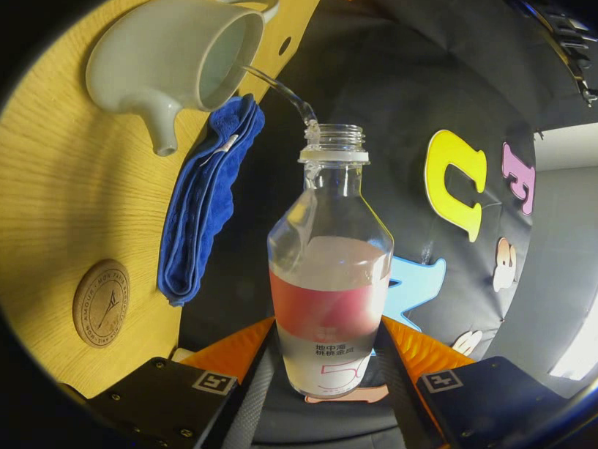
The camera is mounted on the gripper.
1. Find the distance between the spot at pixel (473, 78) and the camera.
43.8 centimetres
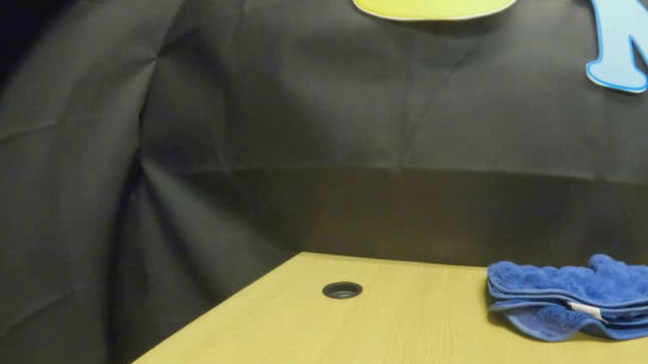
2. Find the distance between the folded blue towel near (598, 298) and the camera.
26.2 centimetres
